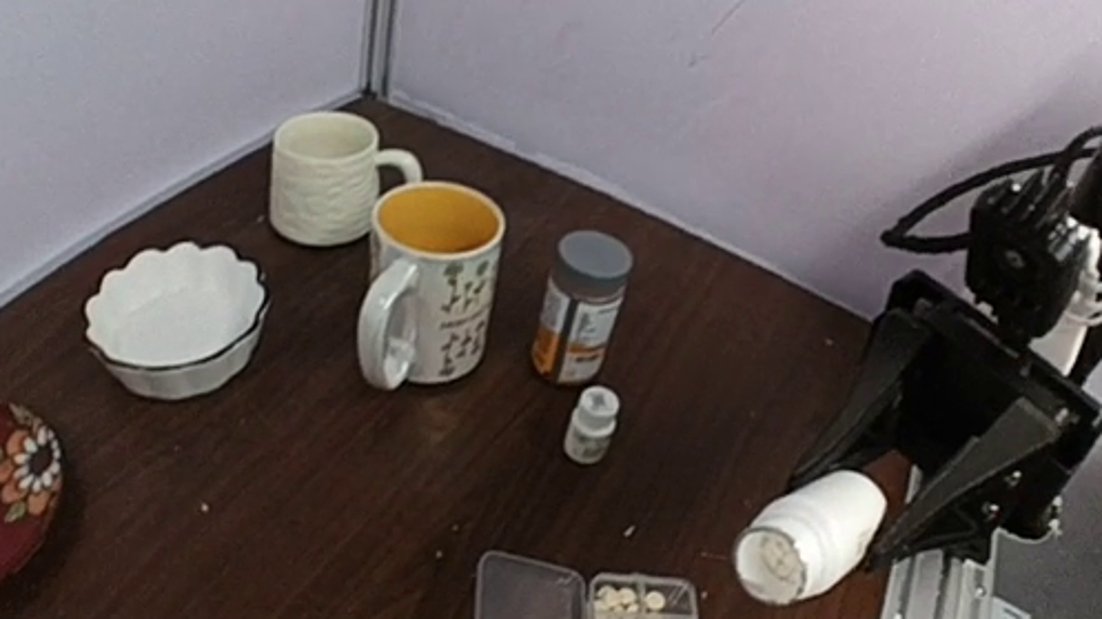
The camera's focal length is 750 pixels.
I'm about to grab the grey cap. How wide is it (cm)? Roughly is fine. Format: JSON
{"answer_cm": 5}

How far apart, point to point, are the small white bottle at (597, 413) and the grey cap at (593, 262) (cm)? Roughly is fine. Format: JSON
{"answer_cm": 10}

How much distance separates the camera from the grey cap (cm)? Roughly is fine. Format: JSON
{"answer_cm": 49}

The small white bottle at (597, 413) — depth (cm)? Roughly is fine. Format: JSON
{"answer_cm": 48}

